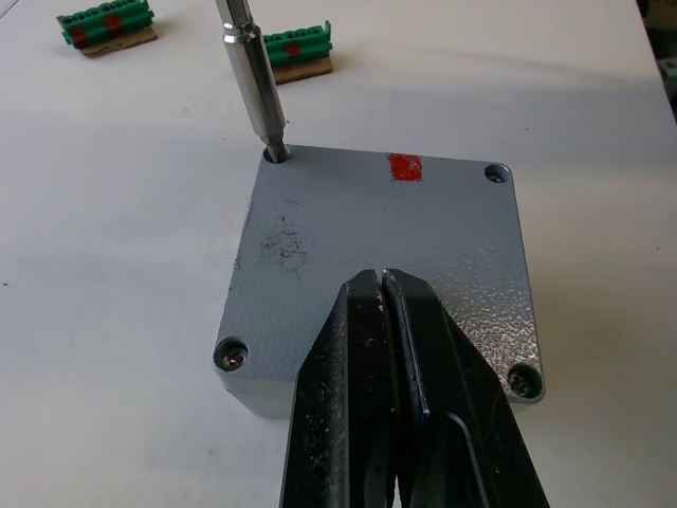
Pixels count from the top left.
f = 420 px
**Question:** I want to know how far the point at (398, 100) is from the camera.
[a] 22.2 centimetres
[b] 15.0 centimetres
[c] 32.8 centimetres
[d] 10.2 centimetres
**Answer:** a

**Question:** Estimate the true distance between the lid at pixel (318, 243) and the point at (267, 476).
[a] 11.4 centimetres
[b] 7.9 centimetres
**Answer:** b

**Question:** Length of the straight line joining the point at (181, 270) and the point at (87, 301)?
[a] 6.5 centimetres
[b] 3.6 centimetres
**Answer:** b

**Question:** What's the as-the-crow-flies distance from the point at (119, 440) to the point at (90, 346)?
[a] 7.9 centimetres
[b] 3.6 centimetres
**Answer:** b

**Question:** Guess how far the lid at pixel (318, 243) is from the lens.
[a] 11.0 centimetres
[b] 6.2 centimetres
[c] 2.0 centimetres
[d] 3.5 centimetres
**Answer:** a

